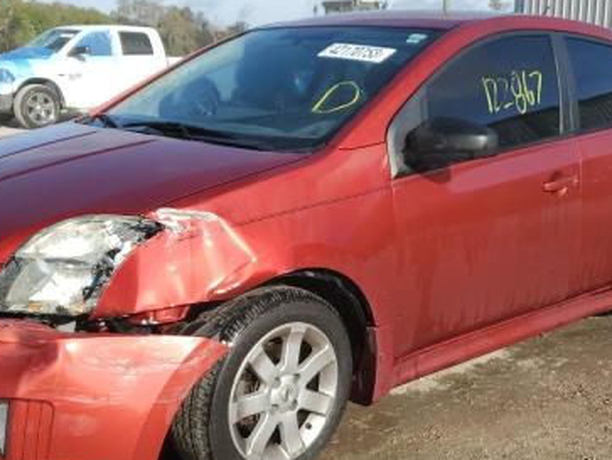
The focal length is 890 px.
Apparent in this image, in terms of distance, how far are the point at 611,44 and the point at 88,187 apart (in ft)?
9.27

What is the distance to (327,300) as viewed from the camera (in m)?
3.17

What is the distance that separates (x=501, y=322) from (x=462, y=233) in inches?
22.0

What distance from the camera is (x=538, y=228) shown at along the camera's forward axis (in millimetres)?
3771

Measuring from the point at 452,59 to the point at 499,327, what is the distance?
113 cm

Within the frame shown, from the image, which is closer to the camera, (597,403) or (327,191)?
(327,191)

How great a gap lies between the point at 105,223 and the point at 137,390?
20.4 inches

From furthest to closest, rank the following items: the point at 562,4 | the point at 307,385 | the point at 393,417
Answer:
the point at 562,4, the point at 393,417, the point at 307,385

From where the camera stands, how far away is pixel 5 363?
2458 millimetres

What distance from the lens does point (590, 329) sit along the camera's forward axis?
494cm

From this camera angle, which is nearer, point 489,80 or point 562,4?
point 489,80

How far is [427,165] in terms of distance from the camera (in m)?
3.28

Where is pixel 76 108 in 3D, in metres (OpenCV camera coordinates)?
(-4.35, -2.29, 17.17)

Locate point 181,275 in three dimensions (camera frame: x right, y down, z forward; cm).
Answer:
(-37, 14, 267)

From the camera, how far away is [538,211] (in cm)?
375

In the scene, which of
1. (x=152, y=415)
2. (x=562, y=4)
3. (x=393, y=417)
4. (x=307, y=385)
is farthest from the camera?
(x=562, y=4)

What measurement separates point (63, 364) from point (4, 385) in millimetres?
170

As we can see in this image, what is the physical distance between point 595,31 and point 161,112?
216 centimetres

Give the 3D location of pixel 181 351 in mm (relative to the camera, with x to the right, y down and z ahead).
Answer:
(-366, 357, 2604)

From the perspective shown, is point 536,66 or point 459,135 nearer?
point 459,135

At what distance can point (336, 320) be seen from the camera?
3093 millimetres

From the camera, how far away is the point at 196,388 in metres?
2.73

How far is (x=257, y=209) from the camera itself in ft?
9.33
